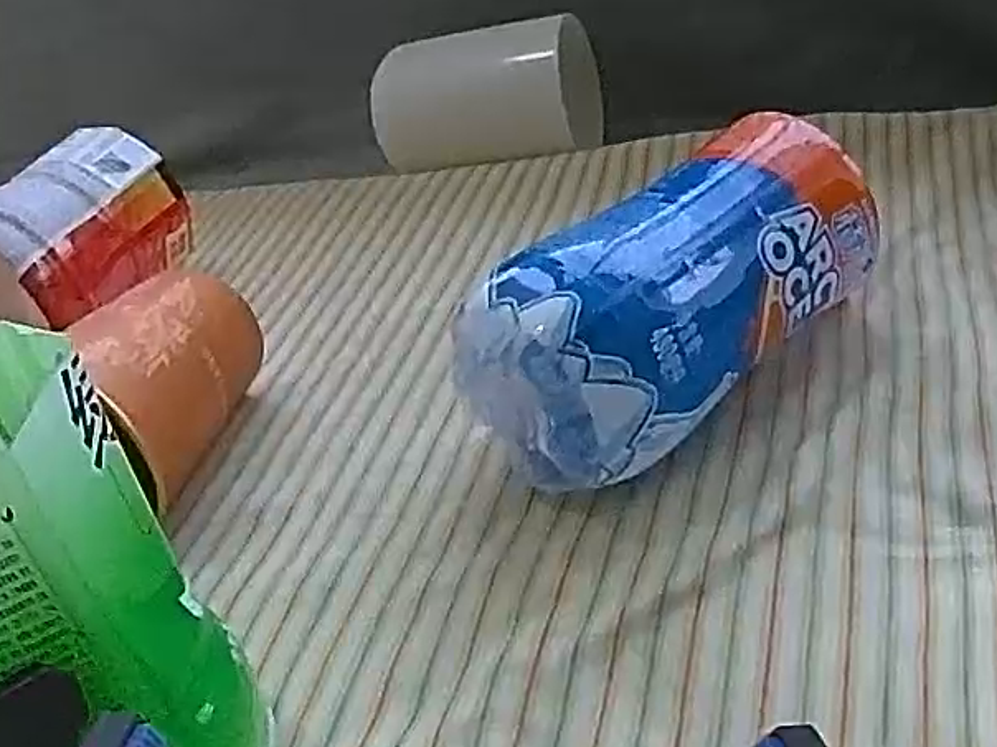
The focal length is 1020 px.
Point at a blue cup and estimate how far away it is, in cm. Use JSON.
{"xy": [657, 309], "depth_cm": 24.1}
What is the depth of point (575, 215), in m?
0.392
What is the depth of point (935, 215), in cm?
32.2
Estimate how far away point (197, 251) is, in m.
0.456
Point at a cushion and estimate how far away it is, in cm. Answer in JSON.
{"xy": [938, 589], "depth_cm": 21.8}
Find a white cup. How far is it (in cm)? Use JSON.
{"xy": [484, 89], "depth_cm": 43.0}
